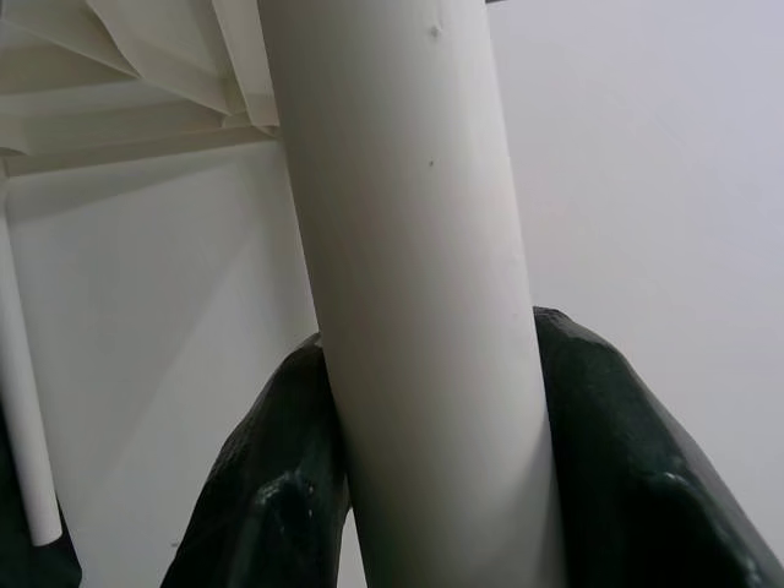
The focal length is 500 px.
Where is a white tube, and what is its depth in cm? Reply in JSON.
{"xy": [387, 88], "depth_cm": 6.0}
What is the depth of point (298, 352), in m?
0.08
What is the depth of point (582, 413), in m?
0.06
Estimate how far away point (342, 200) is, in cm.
6.3
